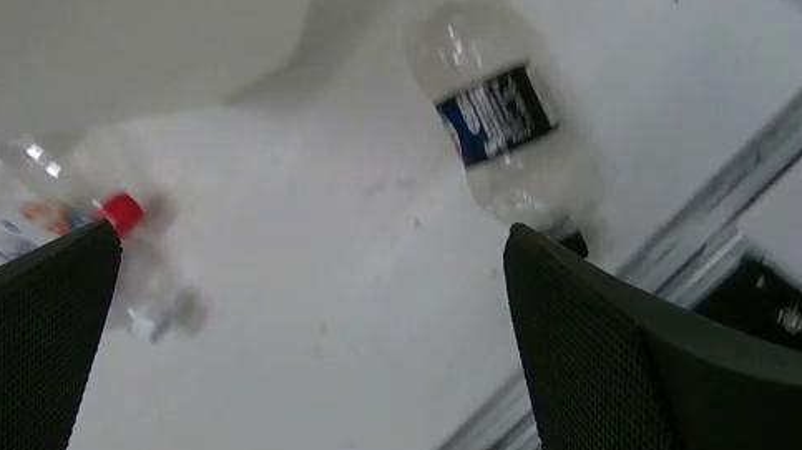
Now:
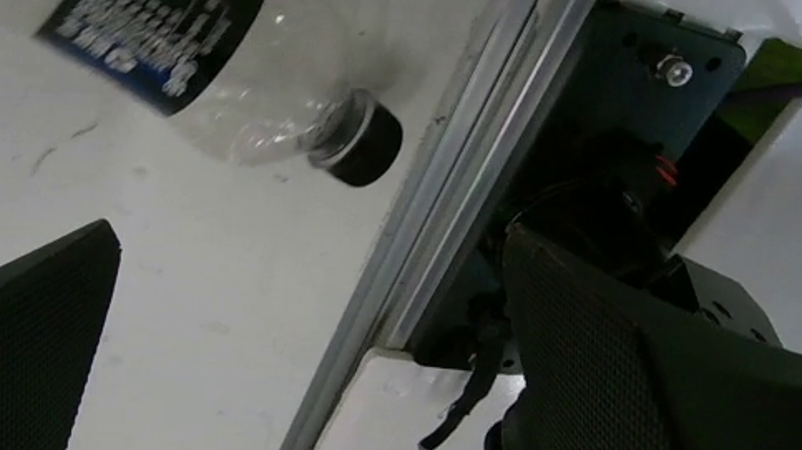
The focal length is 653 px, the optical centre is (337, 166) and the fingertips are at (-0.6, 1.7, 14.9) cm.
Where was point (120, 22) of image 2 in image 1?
[485, 107]
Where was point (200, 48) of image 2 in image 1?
[512, 136]
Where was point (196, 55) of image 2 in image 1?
[509, 138]
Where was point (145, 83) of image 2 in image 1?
[475, 142]
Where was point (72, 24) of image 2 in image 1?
[464, 99]
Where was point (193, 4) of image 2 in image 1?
[520, 116]
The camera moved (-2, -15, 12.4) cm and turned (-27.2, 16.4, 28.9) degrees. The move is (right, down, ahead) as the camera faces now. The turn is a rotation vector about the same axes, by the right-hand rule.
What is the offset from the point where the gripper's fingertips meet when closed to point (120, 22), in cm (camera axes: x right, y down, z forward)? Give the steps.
Same point in image 1: (485, 107)
Lens distortion: small
Without the rotation = (485, 107) rotated by (27.2, -16.4, -28.9) degrees = (166, -262)
Parallax in y = -262 − 22 = -284 px
Pixels from centre = -262 − 166 = -428 px
Depth = (focal length × move down − pixels from centre × move ahead) ÷ parallax = (653 × (-15) − (-428) × 12.4) ÷ (-284) = (-9795 − (-5307.2)) ÷ (-284) = -4487.8 ÷ (-284) = 15.8 cm
Right of the camera = (x − centre x) × depth ÷ focal length = (120 − 337) × 15.8 ÷ 653 = -5.3 cm
Down from the camera = (y − centre y) × depth ÷ focal length = (22 − 166) × 15.8 ÷ 653 = -3.5 cm
Offset = (right, down, depth) − fingertips = (-5.3, -3.5, 15.8) − (-0.6, 1.7, 14.9) = (-4.7, -5.2, 0.9) cm
Between the fingers? no
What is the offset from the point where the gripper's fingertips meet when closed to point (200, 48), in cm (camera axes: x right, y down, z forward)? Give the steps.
Same point in image 1: (512, 136)
Lens distortion: small
Without the rotation = (512, 136) rotated by (27.2, -16.4, -28.9) degrees = (211, -238)
Parallax in y = -238 − 48 = -286 px
Pixels from centre = -238 − 166 = -404 px
Depth = (focal length × move down − pixels from centre × move ahead) ÷ parallax = (653 × (-15) − (-404) × 12.4) ÷ (-286) = (-9795 − (-5009.6)) ÷ (-286) = -4785.4 ÷ (-286) = 16.7 cm
Right of the camera = (x − centre x) × depth ÷ focal length = (200 − 337) × 16.7 ÷ 653 = -3.5 cm
Down from the camera = (y − centre y) × depth ÷ focal length = (48 − 166) × 16.7 ÷ 653 = -3.0 cm
Offset = (right, down, depth) − fingertips = (-3.5, -3.0, 16.7) − (-0.6, 1.7, 14.9) = (-2.9, -4.7, 1.8) cm
Between the fingers? no
